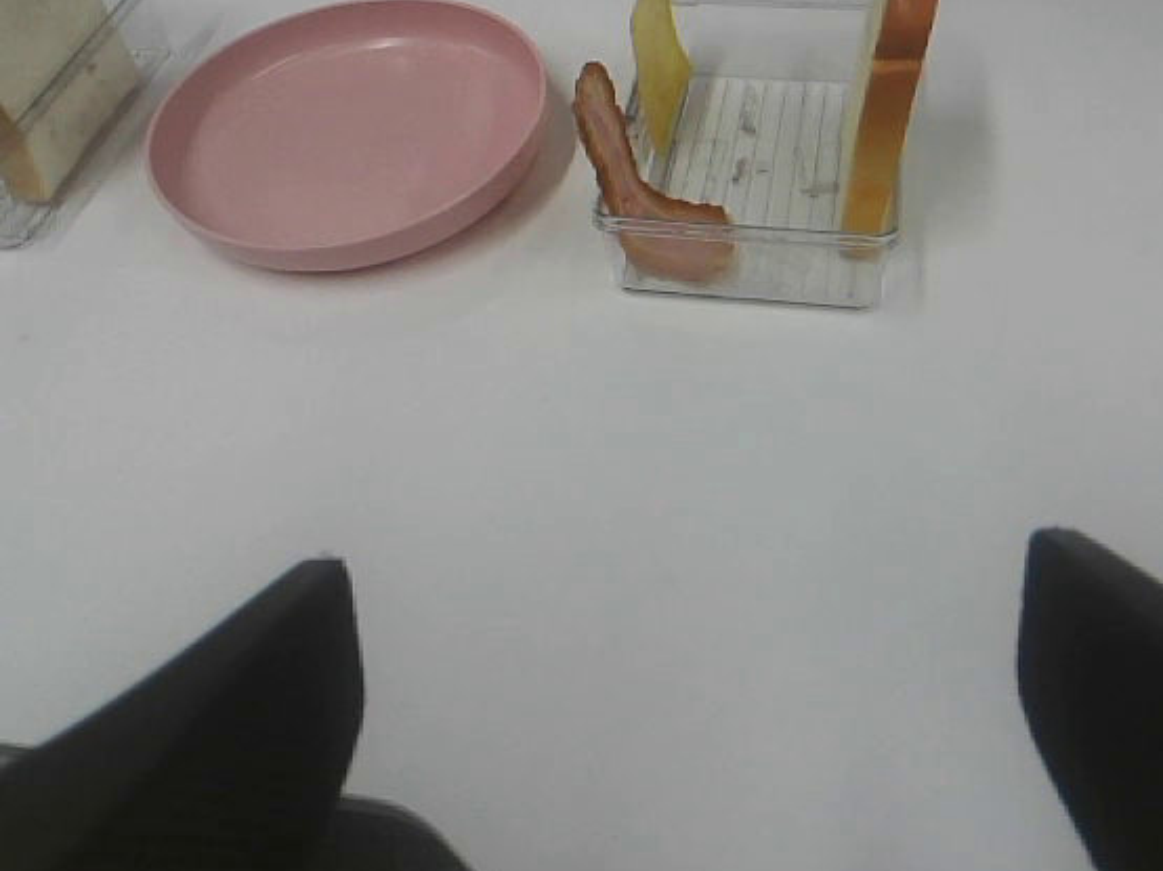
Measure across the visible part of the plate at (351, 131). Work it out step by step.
Real span ~ 19.9 cm
Edge pixels: (154, 184), (545, 86)
Span in the image = sqrt((545 - 154)**2 + (184 - 86)**2) = 403 px
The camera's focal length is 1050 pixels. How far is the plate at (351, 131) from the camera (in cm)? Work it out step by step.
Distance from the camera = focal length * real span / span in the image = 1050 * 19.9 / 403 = 51.8 cm
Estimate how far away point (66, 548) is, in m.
0.42
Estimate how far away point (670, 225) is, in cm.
45.0
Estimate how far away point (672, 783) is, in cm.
34.4
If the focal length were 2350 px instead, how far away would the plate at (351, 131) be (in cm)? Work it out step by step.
Distance from the camera = focal length * real span / span in the image = 2350 * 19.9 / 403 = 116.0 cm
